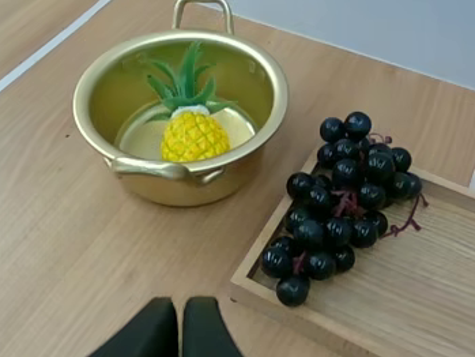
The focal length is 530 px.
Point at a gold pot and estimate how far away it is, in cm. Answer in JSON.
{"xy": [112, 93], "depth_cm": 44.3}
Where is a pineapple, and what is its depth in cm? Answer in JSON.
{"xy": [193, 136], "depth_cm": 39.6}
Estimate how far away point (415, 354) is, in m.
0.34
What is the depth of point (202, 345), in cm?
9.1
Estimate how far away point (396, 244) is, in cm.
39.1
